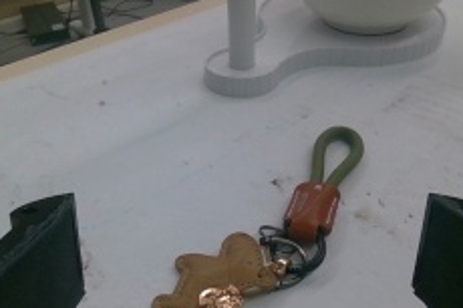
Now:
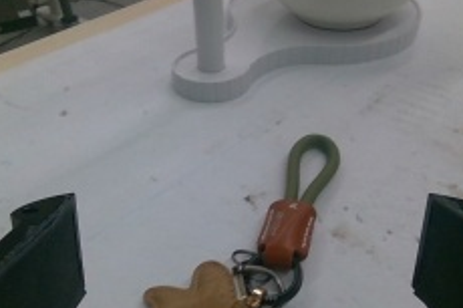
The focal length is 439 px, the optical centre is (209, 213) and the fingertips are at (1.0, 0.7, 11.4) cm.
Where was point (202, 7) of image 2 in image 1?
[235, 10]
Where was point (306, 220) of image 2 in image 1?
[331, 200]
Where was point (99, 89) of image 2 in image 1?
[135, 83]
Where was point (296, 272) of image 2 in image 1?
[320, 246]
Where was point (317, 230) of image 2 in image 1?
[340, 211]
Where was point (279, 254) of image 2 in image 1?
[304, 229]
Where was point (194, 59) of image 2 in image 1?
[226, 57]
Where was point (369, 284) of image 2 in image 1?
[389, 261]
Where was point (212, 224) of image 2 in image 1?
[240, 202]
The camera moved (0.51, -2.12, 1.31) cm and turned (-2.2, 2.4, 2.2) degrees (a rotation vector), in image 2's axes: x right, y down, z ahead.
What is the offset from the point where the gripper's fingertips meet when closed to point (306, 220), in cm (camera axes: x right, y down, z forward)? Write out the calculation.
In image 1: (331, 200)
Lens distortion: small
Corrected for the turn = (331, 200) rotated by (2.2, -2.4, -2.2) degrees = (311, 179)
Parallax in y = 179 - 220 = -41 px
Pixels from centre = 179 - 213 = -34 px
Depth = (focal length * move down - pixels from centre * move ahead) / parallax = (439 * (-2.12) - (-34) * 1.31) / (-41) = (-930.68 - (-44.54)) / (-41) = -886.14 / (-41) = 21.6 cm
Right of the camera = (x - centre x) * depth / focal length = (306 - 209) * 21.6 / 439 = 4.8 cm
Down from the camera = (y - centre y) * depth / focal length = (220 - 213) * 21.6 / 439 = 0.3 cm
Offset = (right, down, depth) - fingertips = (4.8, 0.3, 21.6) - (1.0, 0.7, 11.4) = (3.8, -0.4, 10.2) cm
Between the fingers? no
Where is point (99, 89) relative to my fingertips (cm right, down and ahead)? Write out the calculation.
In image 1: (135, 83)
Lens distortion: small
Corrected for the turn = (135, 83) rotated by (2.2, -2.4, -2.2) degrees = (110, 67)
Parallax in y = 67 - 89 = -22 px
Pixels from centre = 67 - 213 = -146 px
Depth = (focal length * move down - pixels from centre * move ahead) / parallax = (439 * (-2.12) - (-146) * 1.31) / (-22) = (-930.68 - (-191.26)) / (-22) = -739.42 / (-22) = 33.6 cm
Right of the camera = (x - centre x) * depth / focal length = (99 - 209) * 33.6 / 439 = -8.4 cm
Down from the camera = (y - centre y) * depth / focal length = (89 - 213) * 33.6 / 439 = -9.5 cm
Offset = (right, down, depth) - fingertips = (-8.4, -9.5, 33.6) - (1.0, 0.7, 11.4) = (-9.4, -10.2, 22.2) cm
Between the fingers? no
